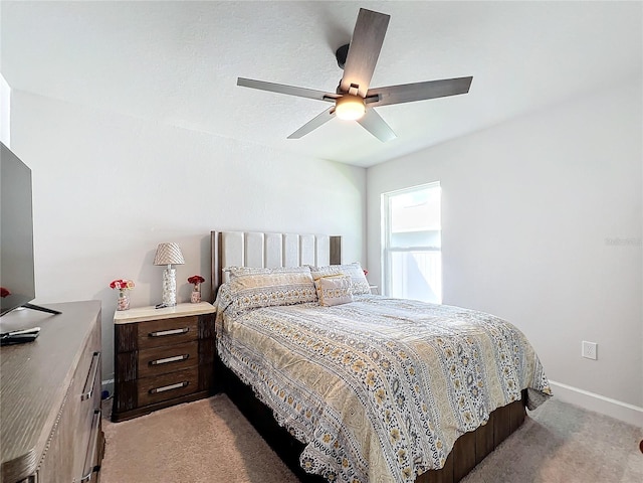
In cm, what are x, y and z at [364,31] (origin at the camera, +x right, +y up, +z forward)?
(20, 97, 140)

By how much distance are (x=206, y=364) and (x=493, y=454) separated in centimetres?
218

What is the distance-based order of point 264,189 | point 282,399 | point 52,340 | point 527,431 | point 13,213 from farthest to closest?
point 264,189 → point 527,431 → point 282,399 → point 13,213 → point 52,340

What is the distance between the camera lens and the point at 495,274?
310 centimetres

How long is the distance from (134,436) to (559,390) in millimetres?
3371

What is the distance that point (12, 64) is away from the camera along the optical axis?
80.9 inches

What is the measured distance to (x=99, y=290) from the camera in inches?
105

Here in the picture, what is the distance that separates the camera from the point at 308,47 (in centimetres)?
192

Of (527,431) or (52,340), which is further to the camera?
(527,431)

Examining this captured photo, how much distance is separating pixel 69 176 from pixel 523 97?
388 cm

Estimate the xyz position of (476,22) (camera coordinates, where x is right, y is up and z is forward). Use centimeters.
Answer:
(87, 122, 170)

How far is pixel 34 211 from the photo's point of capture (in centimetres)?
244

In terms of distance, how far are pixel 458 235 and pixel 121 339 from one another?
335cm

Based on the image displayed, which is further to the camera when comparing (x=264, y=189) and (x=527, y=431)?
(x=264, y=189)

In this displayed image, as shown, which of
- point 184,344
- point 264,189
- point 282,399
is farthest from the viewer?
point 264,189

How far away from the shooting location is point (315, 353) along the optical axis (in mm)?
1592

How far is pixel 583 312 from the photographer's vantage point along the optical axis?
2514 millimetres

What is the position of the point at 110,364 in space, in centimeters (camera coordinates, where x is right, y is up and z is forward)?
(-189, -110, 272)

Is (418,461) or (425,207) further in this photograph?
(425,207)

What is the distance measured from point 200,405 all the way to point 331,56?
279cm

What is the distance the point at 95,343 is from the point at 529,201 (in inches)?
137

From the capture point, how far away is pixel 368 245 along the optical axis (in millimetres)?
4609

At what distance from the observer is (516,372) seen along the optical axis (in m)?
1.96
